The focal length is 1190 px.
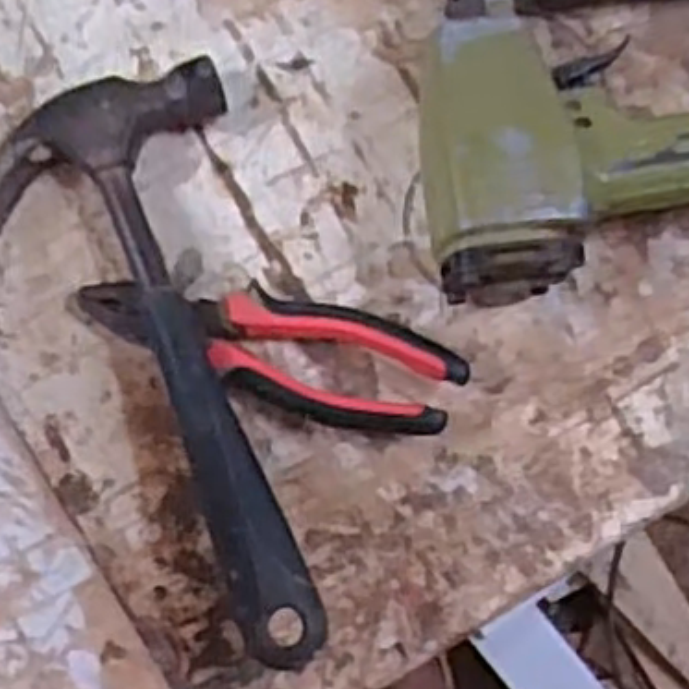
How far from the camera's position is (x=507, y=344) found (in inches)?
20.52

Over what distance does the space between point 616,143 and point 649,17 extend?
82 mm

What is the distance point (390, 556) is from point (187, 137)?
20.0 cm

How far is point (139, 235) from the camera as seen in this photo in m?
0.499

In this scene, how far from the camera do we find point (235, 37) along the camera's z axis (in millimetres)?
533

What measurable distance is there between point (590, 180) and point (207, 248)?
0.164 metres

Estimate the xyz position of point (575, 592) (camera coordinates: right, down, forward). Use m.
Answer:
(0.245, 0.263, 1.244)

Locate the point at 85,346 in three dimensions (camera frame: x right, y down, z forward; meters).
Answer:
(-0.110, 0.001, 0.514)

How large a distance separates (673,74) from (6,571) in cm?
36.1

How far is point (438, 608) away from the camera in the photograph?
0.505 meters

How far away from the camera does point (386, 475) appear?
512 mm

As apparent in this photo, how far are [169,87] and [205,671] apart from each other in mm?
244

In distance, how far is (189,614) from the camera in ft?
1.647

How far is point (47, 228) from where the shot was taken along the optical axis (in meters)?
0.520

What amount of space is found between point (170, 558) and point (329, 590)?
69mm

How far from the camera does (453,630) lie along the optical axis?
0.503 meters

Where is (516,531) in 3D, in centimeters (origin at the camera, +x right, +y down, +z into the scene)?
(7.5, 8.1, 51.1)

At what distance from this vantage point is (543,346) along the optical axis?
0.523 m
